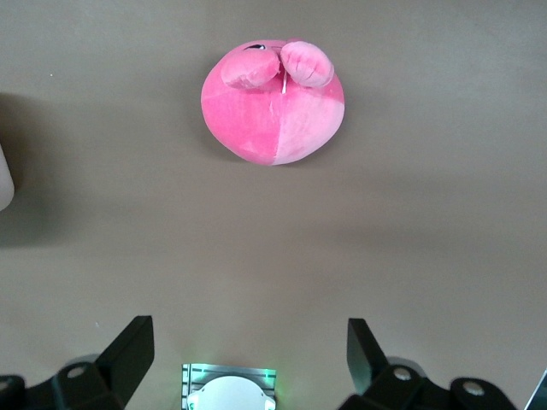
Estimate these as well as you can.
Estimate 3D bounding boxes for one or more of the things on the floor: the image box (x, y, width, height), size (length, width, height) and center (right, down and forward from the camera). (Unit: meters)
pink plush toy: [201, 40, 143, 125], [0.169, 0.138, 0.190], [0.001, -0.124, 0.416] m

